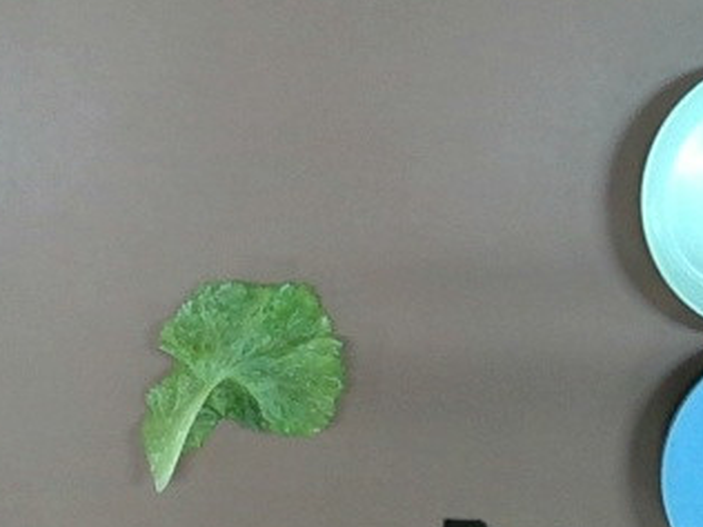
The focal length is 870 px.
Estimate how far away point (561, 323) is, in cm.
62.9
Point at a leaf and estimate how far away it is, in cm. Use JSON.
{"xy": [256, 350], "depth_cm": 61.1}
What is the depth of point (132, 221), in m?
0.616
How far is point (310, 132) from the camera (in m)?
0.615
